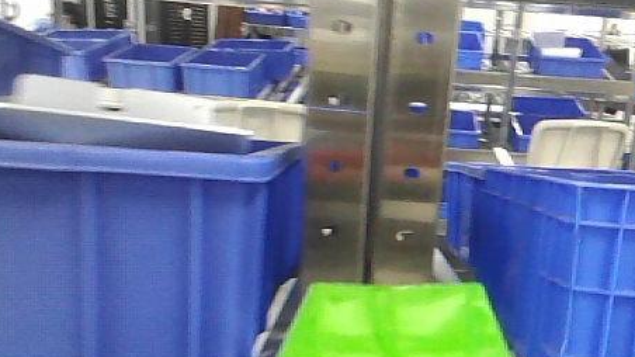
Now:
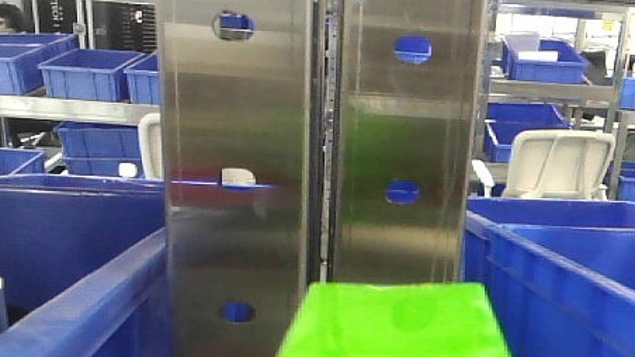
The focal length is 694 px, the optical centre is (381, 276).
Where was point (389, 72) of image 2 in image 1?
[410, 47]
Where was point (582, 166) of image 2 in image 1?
[596, 154]
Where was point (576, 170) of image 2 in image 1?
[591, 158]
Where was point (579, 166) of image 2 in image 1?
[594, 154]
